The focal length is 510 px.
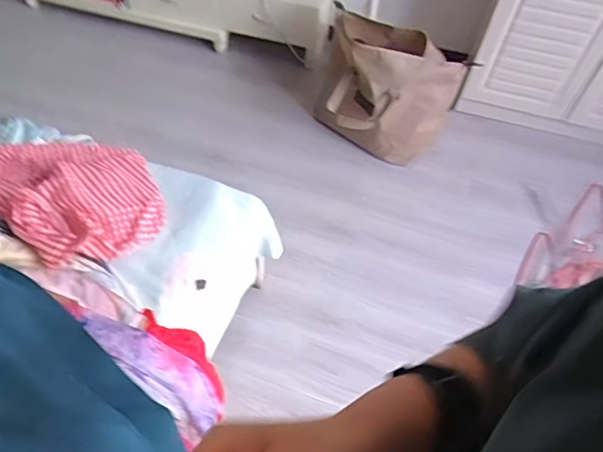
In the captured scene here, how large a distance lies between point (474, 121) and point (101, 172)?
1.413 metres

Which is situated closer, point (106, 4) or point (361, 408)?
point (361, 408)

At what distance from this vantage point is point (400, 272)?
1.623 m

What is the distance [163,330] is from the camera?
100.7 cm

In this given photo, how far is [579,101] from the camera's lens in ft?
6.021

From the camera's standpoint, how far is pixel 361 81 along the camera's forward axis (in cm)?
170.8

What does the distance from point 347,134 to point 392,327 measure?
72.5 centimetres

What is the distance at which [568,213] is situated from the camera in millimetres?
1914

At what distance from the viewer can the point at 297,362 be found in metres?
1.422

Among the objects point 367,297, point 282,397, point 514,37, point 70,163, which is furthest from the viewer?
point 514,37

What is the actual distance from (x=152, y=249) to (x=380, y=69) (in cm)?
94.7

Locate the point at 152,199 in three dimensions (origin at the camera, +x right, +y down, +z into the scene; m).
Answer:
(-0.348, -0.061, 1.178)

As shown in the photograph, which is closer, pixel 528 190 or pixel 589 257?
pixel 589 257

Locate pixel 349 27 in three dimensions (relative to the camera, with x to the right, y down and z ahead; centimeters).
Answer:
(16.5, -69.3, 180.8)

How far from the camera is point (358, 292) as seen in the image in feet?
5.128

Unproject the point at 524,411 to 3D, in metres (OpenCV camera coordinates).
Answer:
(0.106, 0.088, 0.254)

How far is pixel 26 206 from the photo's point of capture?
1.064m

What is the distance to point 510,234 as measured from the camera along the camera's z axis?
174.5 cm

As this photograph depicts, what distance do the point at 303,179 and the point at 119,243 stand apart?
86.0cm

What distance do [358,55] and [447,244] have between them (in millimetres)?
664

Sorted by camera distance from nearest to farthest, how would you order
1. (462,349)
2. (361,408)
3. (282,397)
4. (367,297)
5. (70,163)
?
(361,408)
(462,349)
(70,163)
(282,397)
(367,297)

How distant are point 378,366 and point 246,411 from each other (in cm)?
37.5

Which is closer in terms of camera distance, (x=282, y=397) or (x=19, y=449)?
(x=19, y=449)
